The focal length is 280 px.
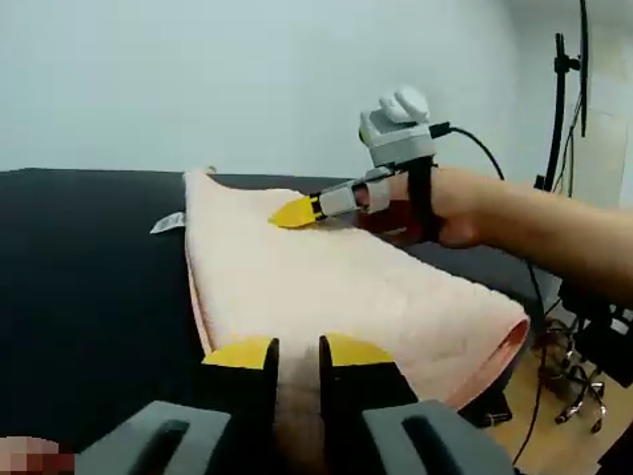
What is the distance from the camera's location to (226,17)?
505 millimetres

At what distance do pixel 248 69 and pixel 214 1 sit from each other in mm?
208

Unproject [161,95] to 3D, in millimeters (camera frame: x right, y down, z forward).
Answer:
(-346, -315, 504)

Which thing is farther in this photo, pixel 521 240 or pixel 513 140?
pixel 513 140

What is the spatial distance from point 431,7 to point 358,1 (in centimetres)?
49.6

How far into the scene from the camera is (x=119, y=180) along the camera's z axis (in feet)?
1.384

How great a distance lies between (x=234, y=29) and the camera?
53.0 cm

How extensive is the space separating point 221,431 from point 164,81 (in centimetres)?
67.1

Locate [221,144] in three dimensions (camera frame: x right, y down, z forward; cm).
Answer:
(-23.3, -22.7, 63.9)

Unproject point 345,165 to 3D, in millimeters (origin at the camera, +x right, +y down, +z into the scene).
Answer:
(95, -233, 899)

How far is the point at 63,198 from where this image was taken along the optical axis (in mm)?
276

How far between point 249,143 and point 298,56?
0.930 ft

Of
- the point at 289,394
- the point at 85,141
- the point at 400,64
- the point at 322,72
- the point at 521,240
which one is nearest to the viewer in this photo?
the point at 289,394

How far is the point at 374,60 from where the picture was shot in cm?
80.6

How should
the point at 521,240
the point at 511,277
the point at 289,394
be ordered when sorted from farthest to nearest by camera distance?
the point at 511,277 > the point at 521,240 > the point at 289,394

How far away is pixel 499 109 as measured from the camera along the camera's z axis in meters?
1.552

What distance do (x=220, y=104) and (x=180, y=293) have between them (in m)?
0.565

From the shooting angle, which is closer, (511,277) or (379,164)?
(379,164)

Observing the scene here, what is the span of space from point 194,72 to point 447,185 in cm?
59.3

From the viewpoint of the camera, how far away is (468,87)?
1218 mm

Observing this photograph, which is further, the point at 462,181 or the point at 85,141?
the point at 85,141

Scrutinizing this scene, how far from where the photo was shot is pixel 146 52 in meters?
0.438

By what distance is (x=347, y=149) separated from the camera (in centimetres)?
88.1
